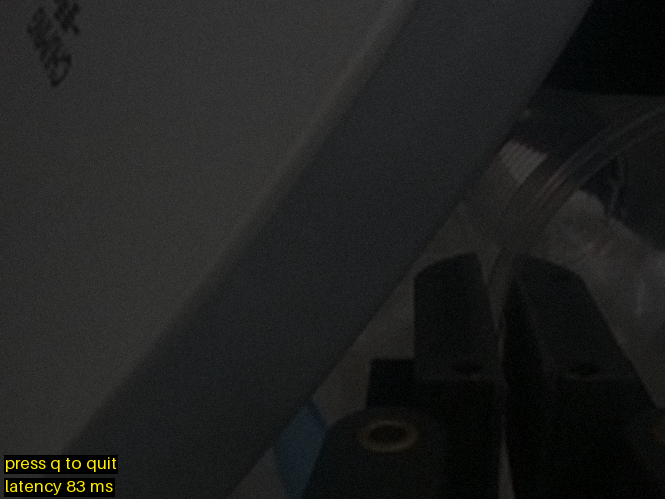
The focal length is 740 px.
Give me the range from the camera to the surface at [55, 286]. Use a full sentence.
The surface at [55, 286] sits 4.2 inches from the camera.

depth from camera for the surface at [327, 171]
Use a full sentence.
The surface at [327, 171] lies at roughly 3.0 inches from the camera.

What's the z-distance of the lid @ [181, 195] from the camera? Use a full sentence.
The photo places the lid @ [181, 195] at a depth of 3.6 inches.

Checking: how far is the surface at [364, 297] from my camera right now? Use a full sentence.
The surface at [364, 297] appears at a camera distance of 2.8 inches.

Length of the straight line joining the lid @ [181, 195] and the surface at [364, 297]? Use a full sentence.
distance from the lid @ [181, 195] to the surface at [364, 297] is roughly 1.2 inches

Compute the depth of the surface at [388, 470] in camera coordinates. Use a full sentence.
Looking through the camera, the surface at [388, 470] is about 2.6 inches away.

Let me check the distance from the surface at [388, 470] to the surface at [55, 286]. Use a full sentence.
The 3D distance between the surface at [388, 470] and the surface at [55, 286] comes to 2.4 inches.

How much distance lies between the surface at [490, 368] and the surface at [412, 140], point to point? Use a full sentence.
Going straight from the surface at [490, 368] to the surface at [412, 140] covers 1.0 inches.

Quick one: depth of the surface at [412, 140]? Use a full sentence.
The camera sees the surface at [412, 140] at a depth of 3.0 inches.

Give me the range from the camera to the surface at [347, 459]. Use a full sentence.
From the lens, the surface at [347, 459] is about 2.7 inches away.

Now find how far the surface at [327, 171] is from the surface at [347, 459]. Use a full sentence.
The surface at [327, 171] lies at a distance from the surface at [347, 459] of about 1.1 inches.

